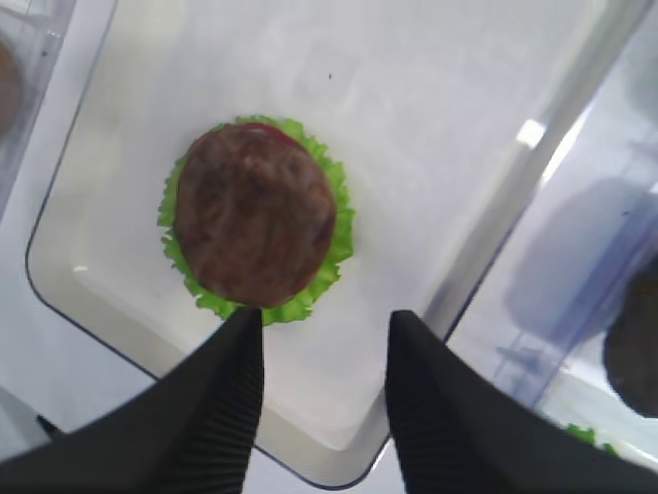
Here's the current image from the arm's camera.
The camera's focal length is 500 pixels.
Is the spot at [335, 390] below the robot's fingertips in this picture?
Yes.

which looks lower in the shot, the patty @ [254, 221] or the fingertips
The fingertips are lower in the shot.

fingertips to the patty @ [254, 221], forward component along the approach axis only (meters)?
I'd say 0.147 meters.

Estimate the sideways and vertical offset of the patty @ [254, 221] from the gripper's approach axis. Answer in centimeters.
You'd move 4.0 centimeters left and 2.5 centimeters down.

